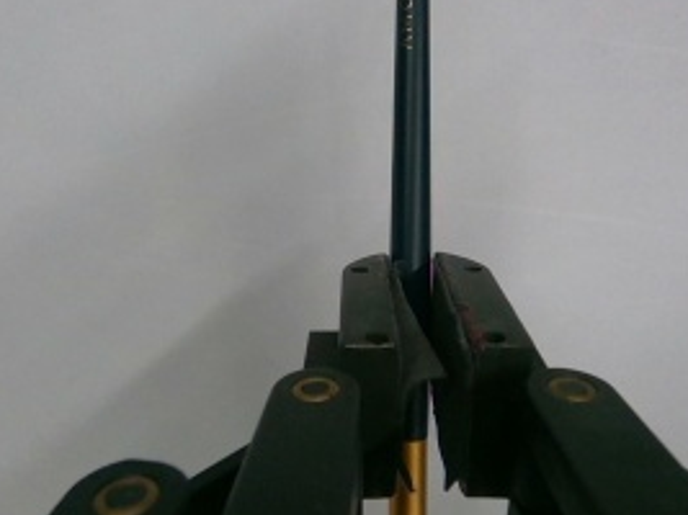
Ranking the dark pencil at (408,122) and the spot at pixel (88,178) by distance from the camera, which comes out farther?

spot at pixel (88,178)

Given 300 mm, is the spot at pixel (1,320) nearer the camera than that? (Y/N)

Y

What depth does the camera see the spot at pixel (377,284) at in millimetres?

95

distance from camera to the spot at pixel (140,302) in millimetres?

146

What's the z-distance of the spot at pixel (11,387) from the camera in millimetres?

139

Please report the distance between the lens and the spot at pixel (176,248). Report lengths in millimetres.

150

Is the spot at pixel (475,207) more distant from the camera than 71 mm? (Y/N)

Y

